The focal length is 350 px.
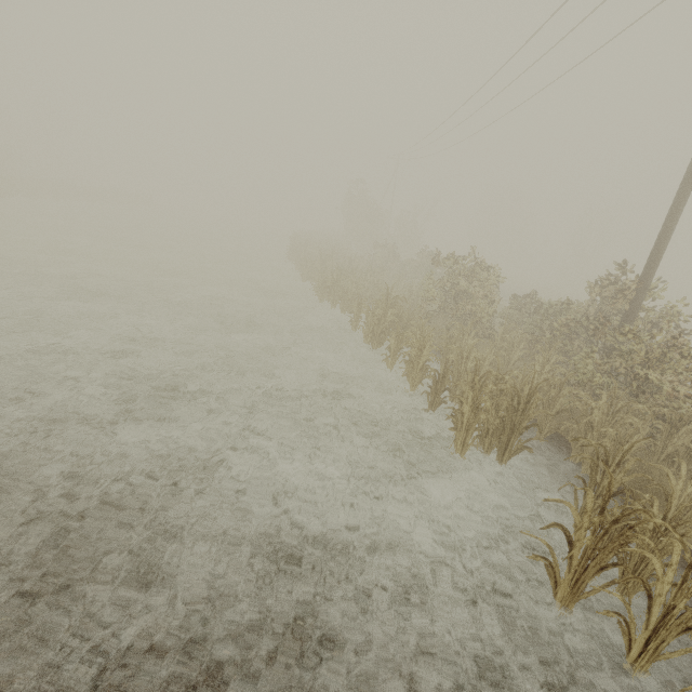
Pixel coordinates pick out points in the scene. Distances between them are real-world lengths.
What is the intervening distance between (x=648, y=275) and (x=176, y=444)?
11.1 m

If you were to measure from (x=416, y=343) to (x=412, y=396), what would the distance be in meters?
1.49

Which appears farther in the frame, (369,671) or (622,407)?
(622,407)

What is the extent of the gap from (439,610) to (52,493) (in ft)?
16.1

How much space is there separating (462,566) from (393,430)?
3.01 meters

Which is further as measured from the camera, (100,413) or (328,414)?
(328,414)

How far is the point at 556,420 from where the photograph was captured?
8.53 meters

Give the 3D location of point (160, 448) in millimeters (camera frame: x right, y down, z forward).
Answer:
(-2927, 1613, 5461)

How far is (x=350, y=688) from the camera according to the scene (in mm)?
3113

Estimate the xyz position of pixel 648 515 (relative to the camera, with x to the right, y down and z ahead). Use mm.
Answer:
(3008, 1684, 3443)

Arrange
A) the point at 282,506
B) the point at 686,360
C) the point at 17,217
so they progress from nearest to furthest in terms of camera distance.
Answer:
the point at 282,506
the point at 686,360
the point at 17,217

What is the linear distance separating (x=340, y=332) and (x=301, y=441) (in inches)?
273

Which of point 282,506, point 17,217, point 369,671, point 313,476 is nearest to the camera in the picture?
point 369,671

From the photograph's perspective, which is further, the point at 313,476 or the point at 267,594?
the point at 313,476

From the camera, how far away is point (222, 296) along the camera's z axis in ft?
47.4

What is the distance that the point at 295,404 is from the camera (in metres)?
7.48

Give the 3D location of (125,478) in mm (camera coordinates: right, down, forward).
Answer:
(-3043, 1832, 4785)

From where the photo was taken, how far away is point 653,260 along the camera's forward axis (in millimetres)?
8406

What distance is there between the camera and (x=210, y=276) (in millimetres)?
17672

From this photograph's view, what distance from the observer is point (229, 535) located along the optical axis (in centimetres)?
428

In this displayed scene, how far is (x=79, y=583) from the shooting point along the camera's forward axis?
347cm
